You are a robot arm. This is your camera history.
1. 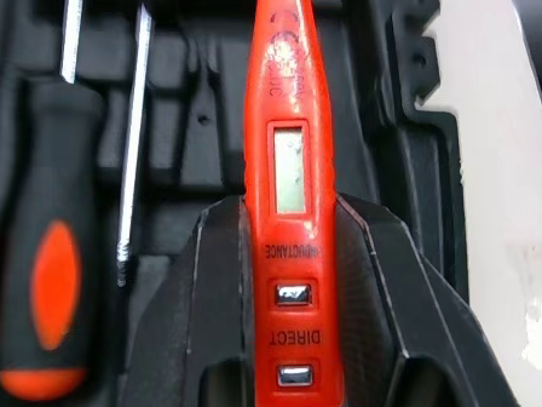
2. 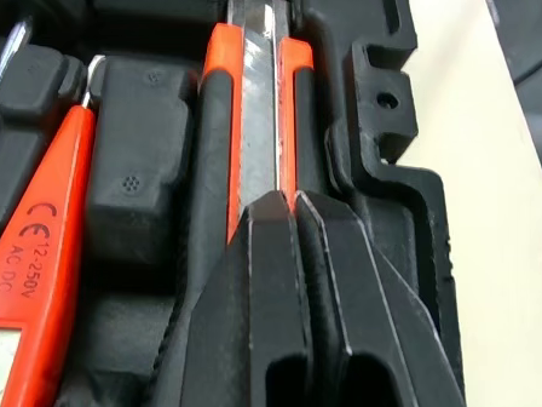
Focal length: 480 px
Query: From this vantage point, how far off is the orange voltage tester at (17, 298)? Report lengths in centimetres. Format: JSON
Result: {"value_cm": 8.7}
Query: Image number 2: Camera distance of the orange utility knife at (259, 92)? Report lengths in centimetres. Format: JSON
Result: {"value_cm": 12.2}
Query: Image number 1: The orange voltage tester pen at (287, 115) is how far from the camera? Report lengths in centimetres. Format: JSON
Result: {"value_cm": 9.6}
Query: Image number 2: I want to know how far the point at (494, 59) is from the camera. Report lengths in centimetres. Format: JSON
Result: {"value_cm": 16.2}
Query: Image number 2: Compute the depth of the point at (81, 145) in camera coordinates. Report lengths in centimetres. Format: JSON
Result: {"value_cm": 10.8}
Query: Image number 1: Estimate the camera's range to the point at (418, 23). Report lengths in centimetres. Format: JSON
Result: {"value_cm": 16.5}
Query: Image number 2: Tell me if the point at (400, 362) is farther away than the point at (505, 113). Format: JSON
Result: {"value": false}
